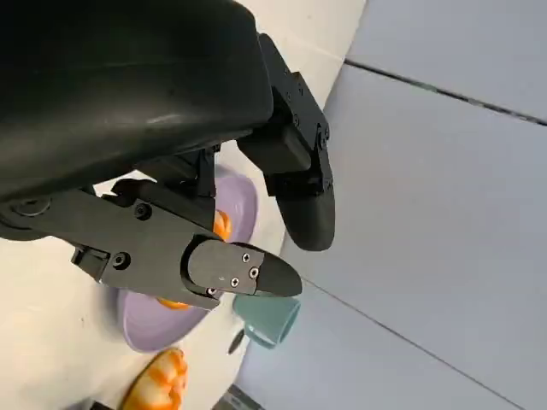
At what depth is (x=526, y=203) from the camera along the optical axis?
459 millimetres

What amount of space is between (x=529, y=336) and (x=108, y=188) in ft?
1.93

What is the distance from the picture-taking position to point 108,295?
0.28 metres

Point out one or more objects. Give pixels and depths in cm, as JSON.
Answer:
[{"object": "plate", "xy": [145, 313], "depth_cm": 33.6}, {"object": "bread", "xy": [159, 383], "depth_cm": 38.1}]

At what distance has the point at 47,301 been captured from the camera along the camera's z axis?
8.82 inches

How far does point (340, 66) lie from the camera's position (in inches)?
21.63

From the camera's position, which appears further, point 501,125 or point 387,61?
point 387,61

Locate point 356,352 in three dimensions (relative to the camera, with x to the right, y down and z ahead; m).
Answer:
(0.152, 0.284, 0.649)

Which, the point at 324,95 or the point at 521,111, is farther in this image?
the point at 324,95

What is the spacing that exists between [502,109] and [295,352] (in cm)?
59.5

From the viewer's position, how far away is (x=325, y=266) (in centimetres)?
64.7

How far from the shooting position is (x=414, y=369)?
0.59m

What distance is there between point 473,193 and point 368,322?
0.966 feet

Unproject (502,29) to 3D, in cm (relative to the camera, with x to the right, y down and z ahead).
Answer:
(29.4, -23.4, 43.7)

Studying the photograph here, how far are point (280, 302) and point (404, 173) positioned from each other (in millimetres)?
288

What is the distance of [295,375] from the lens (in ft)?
2.45

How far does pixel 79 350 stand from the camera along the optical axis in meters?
0.28

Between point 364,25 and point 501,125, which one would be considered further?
point 364,25
